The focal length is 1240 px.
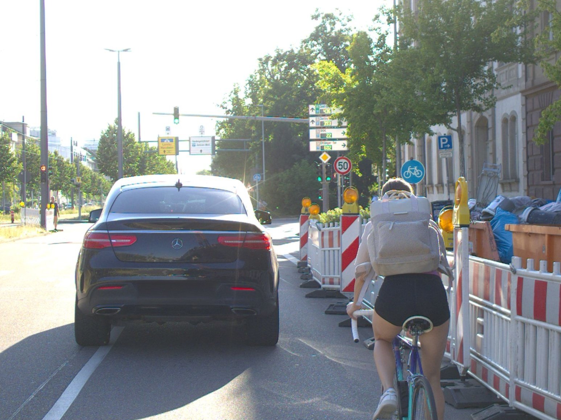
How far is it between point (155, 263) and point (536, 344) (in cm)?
438

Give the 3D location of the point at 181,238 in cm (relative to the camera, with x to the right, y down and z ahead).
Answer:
(-89, 25, 1121)

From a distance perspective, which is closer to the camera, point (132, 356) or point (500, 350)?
point (500, 350)

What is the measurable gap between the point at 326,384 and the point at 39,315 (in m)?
6.39

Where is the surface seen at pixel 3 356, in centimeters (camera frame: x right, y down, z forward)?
(-258, 136, 1154)

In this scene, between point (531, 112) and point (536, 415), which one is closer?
point (536, 415)

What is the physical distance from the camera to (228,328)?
40.0ft

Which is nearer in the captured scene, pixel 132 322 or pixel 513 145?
pixel 132 322

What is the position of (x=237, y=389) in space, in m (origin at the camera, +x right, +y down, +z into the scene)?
(-0.34, 1.42, 9.88)

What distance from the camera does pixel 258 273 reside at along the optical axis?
37.3ft

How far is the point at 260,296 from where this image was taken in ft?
37.0

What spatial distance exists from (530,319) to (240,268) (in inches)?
154

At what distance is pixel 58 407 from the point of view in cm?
896

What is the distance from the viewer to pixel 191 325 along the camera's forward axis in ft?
38.4

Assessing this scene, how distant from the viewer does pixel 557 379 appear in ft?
24.9

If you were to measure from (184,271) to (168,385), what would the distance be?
1573 mm

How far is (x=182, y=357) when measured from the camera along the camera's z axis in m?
11.7

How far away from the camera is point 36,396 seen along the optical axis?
931 cm

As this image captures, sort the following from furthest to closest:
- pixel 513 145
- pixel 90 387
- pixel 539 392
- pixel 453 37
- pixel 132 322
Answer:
pixel 513 145 > pixel 453 37 > pixel 132 322 > pixel 90 387 > pixel 539 392

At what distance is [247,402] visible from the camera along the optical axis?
923 centimetres

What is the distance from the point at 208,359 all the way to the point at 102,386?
1.83m

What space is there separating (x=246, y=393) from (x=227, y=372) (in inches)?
39.6

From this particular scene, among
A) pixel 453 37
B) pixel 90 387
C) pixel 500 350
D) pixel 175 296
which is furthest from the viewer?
pixel 453 37
